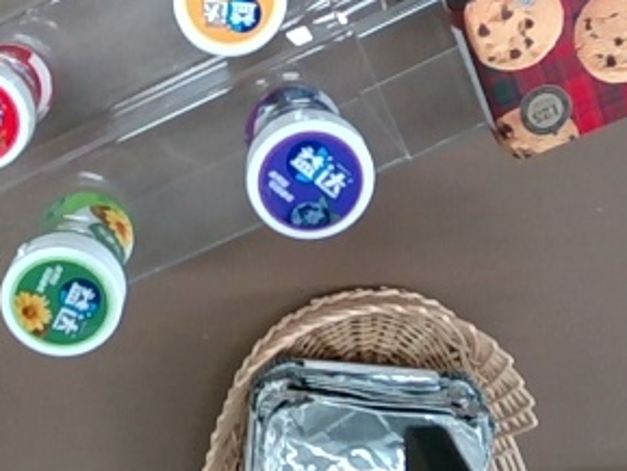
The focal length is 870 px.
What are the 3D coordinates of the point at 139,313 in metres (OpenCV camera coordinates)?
(-0.125, 0.057, 0.622)

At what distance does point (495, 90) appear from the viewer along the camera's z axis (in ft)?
1.428

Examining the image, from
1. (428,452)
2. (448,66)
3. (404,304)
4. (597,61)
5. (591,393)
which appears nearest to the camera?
(428,452)

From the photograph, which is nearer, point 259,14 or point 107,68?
point 259,14

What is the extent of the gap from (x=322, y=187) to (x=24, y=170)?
0.255 metres

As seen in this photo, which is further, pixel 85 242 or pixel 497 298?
pixel 497 298

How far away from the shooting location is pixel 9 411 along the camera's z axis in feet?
2.102

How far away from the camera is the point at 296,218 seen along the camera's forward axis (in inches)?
14.92

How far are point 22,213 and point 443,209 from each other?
0.955 ft

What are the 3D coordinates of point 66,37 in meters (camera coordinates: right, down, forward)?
(-0.162, -0.130, 0.545)

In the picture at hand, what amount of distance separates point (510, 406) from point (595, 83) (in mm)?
296

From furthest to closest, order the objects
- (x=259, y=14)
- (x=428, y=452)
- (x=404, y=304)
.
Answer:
1. (x=404, y=304)
2. (x=259, y=14)
3. (x=428, y=452)

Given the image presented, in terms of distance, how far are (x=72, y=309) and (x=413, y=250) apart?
12.23 inches

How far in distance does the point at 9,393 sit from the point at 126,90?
0.249m

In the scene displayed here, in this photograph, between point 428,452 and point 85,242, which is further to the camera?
point 85,242

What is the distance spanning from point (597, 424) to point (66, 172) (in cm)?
44.0

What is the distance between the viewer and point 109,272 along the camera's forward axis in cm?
37.7

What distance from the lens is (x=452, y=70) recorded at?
1.691 feet

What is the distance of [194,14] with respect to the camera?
0.373 m

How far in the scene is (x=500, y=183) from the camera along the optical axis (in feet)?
2.031

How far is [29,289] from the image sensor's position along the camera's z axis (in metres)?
0.372

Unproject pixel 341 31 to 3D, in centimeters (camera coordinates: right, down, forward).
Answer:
(1.7, -12.2, 51.2)

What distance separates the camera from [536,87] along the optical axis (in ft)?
1.414
